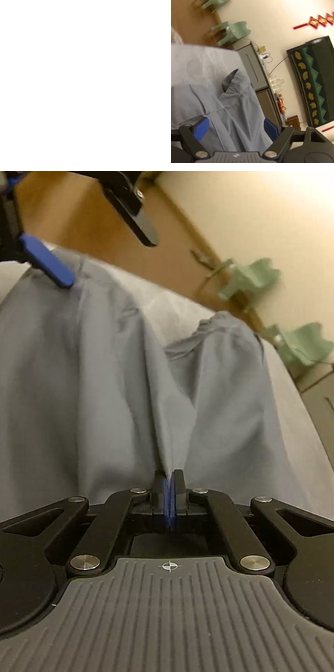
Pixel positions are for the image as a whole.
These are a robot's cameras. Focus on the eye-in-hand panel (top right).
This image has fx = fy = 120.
**Question:** farther from camera: pixel [198, 34] or pixel [218, 57]?
**Answer:** pixel [198, 34]

**Question:** If you stretched a string from pixel [198, 34] straight to pixel [190, 36], how long would it be? [feet] Number only.
**Answer:** 0.6

**Question:** If I drew a straight line from pixel [241, 44] to pixel [303, 5], how long would it be? [feet] Number only.
**Answer:** 4.5

**Question:** is pixel [303, 5] nearer to camera compared to pixel [190, 36]
Reply YES or NO.
**Answer:** NO

**Question:** Estimate depth: pixel [322, 43]. [feet] Number only.
**Answer:** 5.0

**Question:** distance camera pixel [241, 44]
[feet] Number only.
**Answer:** 6.1

**Question:** Distance from pixel [218, 57] to pixel [238, 25]? [feet] Number only.
**Answer:** 5.0

